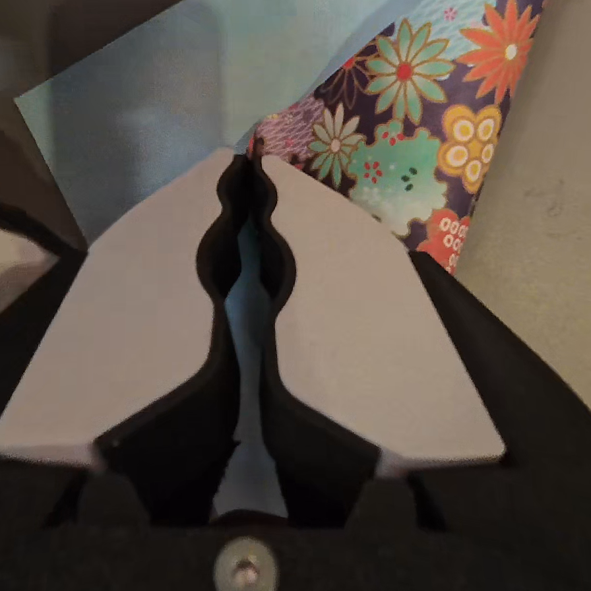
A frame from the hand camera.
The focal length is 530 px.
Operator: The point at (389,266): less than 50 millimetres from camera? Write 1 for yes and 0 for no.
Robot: 0
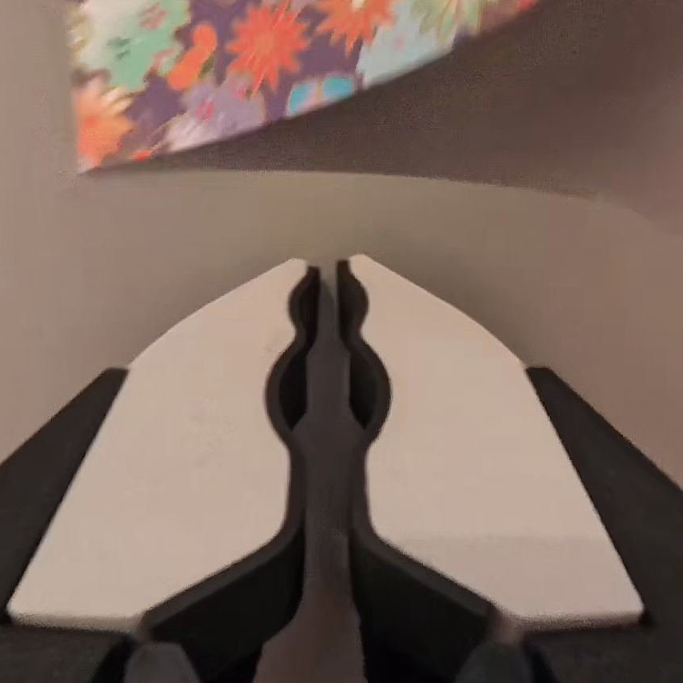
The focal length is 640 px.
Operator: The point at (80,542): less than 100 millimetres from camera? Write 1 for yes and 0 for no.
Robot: 1
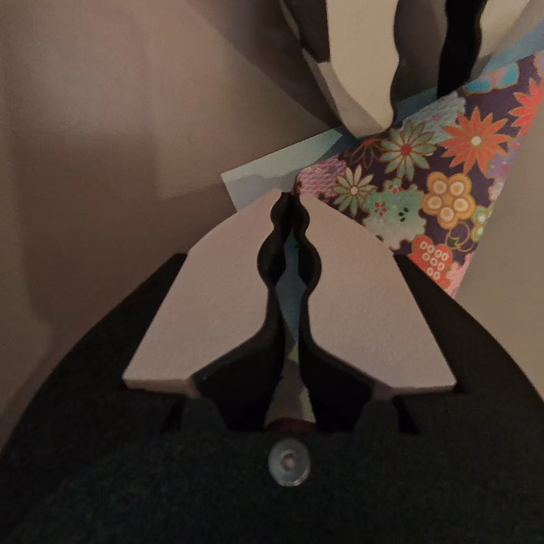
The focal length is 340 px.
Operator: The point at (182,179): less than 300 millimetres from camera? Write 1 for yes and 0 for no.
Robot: 1
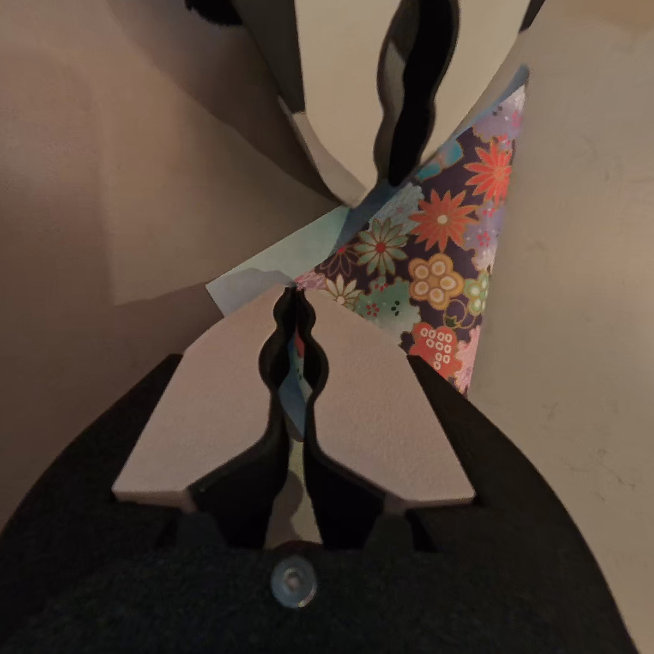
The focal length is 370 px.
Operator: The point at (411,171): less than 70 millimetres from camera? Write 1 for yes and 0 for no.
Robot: 0
